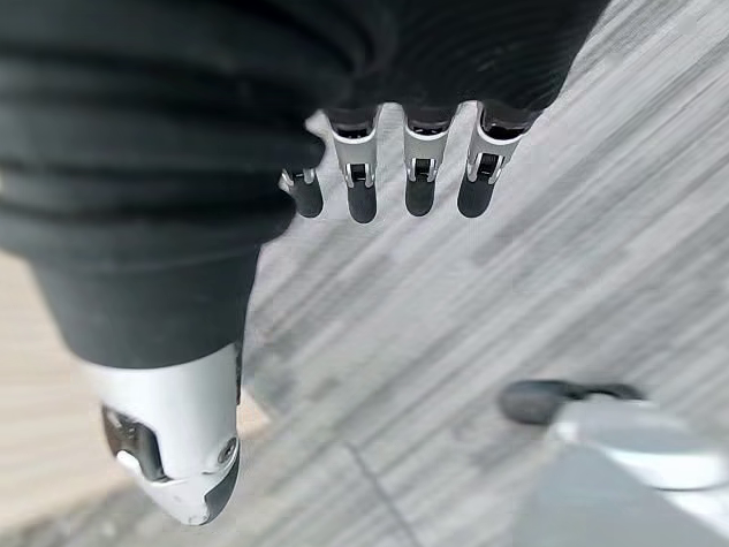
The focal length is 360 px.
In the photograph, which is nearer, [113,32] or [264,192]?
[113,32]

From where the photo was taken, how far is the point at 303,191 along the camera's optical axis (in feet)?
0.53

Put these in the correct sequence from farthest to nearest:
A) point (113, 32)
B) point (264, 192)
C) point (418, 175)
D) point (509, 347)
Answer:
point (509, 347)
point (418, 175)
point (264, 192)
point (113, 32)

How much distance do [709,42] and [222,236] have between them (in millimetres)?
734

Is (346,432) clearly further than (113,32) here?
Yes

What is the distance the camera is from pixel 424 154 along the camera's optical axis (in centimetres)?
15.5

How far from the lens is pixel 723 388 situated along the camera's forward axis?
0.46m

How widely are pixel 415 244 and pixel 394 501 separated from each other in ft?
1.31

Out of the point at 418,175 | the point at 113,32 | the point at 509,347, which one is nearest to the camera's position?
the point at 113,32

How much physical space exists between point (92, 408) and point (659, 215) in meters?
0.74

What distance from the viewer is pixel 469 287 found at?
56.2 centimetres

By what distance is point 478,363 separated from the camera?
0.54 meters

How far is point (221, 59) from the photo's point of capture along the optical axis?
0.149 feet

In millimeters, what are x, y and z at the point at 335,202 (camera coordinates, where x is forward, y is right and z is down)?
(641, -51, -124)

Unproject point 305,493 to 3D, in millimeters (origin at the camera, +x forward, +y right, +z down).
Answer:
(592, -99, 368)

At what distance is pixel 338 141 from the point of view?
147 millimetres

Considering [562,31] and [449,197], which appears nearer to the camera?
[562,31]

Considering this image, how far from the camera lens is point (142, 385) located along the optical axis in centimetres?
6.2

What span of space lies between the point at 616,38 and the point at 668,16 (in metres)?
0.07

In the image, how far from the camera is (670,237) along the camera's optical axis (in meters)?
0.50

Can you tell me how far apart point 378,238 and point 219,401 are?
54.6 cm

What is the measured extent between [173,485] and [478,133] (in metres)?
0.14

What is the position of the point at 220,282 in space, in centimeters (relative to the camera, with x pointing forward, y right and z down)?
(6.2, -2.5, 0.2)
